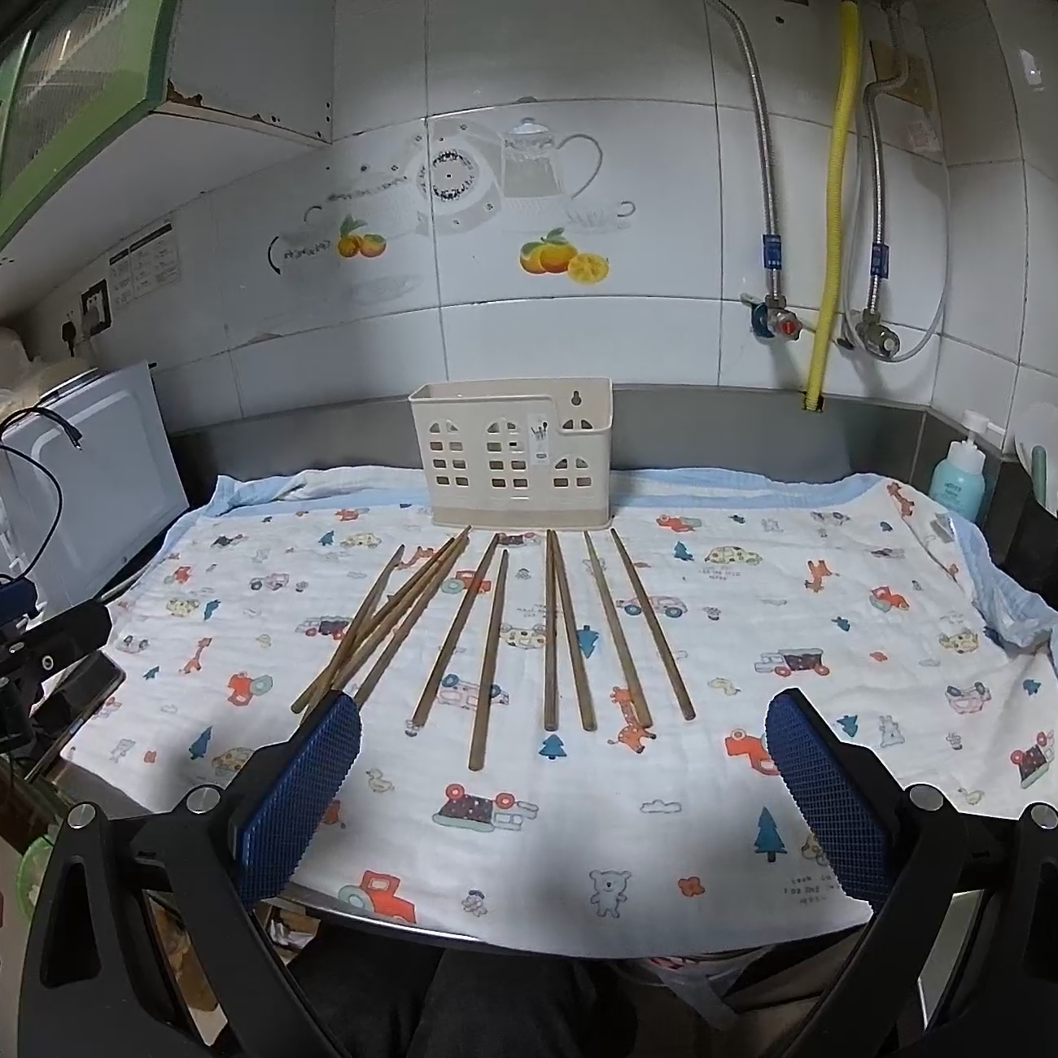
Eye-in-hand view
The depth of the cream plastic utensil holder is 46.9 cm.
From the image, the width of the cream plastic utensil holder is estimated at 18.9 cm.
Relative to the camera, the soap bottle sits at a depth of 41.4 cm.
The distance from the camera to the patterned cloth is 37.5 cm.
